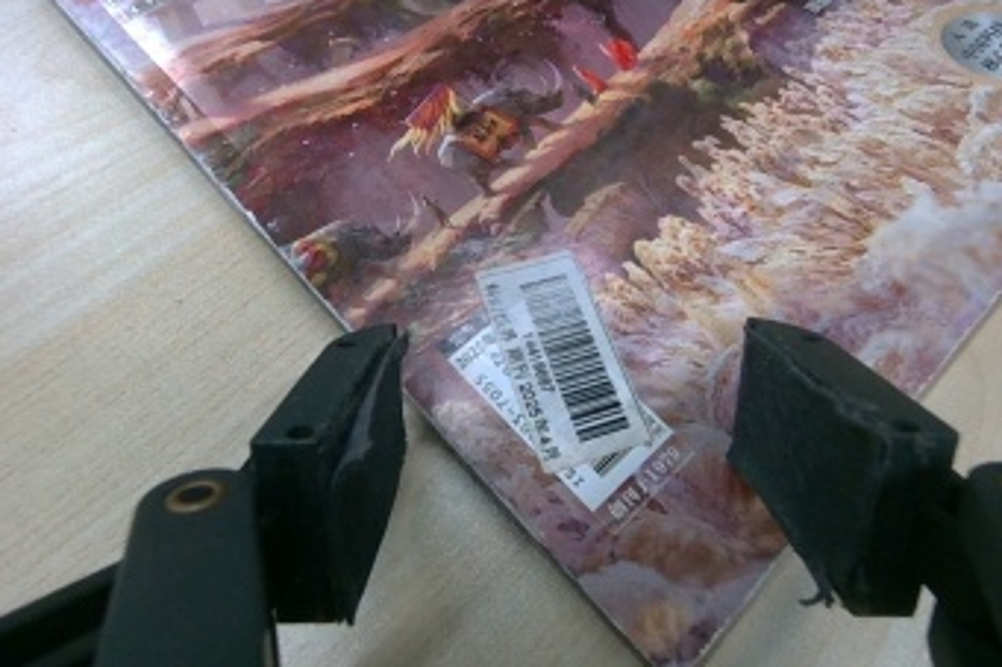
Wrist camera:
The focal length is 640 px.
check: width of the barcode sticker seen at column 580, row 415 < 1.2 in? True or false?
True
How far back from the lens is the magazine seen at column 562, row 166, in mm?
133 mm
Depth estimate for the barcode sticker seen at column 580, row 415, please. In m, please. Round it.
0.11 m
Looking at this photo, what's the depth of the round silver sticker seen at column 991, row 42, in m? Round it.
0.16 m
